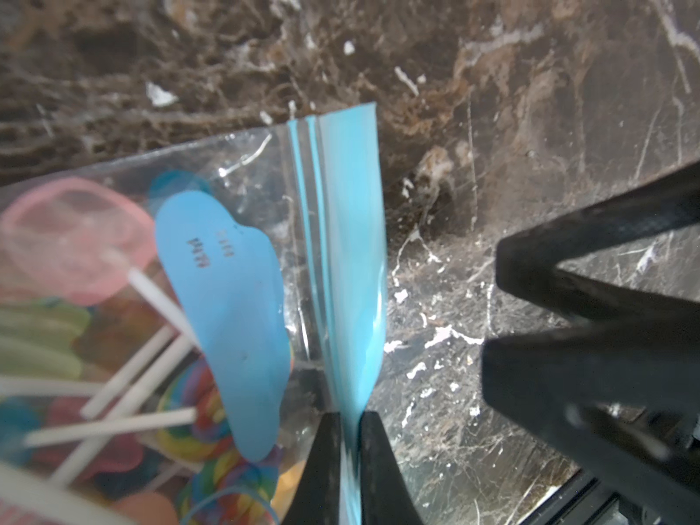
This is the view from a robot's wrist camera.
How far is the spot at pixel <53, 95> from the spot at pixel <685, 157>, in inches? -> It's about 10.8 inches.
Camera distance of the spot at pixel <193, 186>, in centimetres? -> Roughly 7.4 centimetres.
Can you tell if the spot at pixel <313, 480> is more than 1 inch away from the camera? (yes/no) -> yes
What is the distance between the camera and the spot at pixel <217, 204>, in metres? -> The depth is 0.077 metres.
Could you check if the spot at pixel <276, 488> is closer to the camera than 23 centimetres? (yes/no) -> yes
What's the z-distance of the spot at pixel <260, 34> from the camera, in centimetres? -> The camera is 7.5 centimetres from the spot at pixel <260, 34>.
